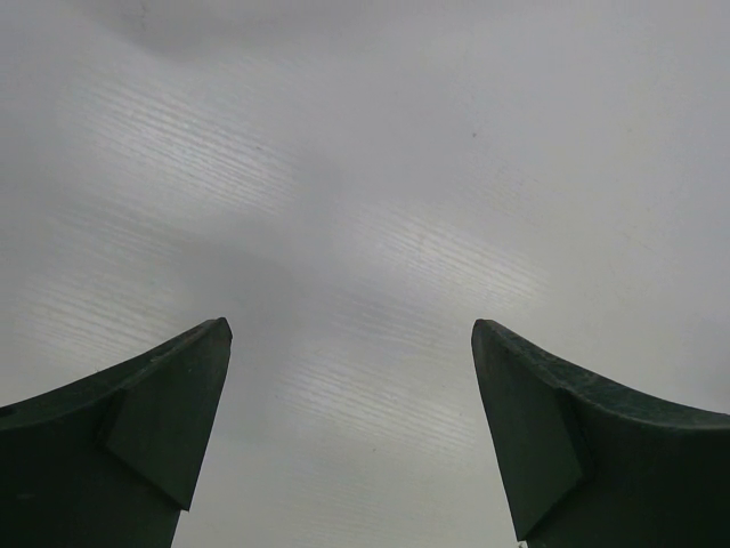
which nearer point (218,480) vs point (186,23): point (186,23)
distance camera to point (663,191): 0.318 metres
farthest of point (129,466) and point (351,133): point (351,133)
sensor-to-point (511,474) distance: 0.115 metres
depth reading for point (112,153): 0.220 metres
